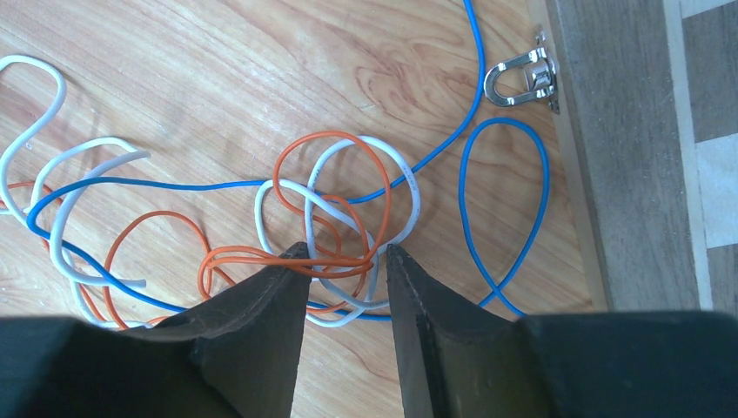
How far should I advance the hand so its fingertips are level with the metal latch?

1.9 cm

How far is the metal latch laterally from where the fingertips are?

right by 5.5 cm

